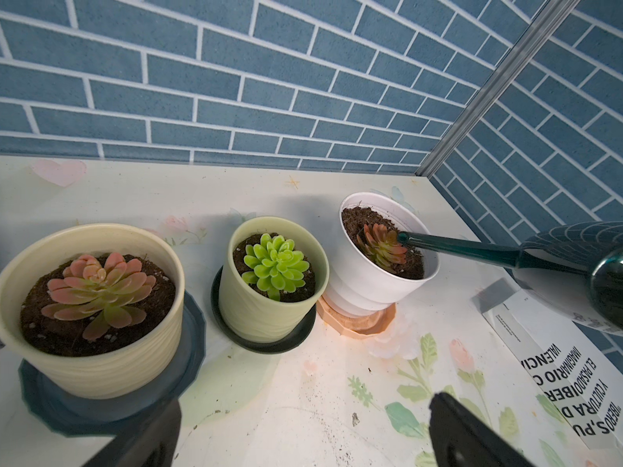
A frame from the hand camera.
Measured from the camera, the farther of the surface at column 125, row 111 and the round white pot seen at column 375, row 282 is the surface at column 125, row 111.
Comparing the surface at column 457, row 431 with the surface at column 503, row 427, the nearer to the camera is the surface at column 457, row 431.
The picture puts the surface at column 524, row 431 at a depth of 36 centimetres.
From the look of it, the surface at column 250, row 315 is 24 centimetres from the camera.
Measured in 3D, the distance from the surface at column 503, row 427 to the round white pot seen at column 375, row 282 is 29 centimetres.
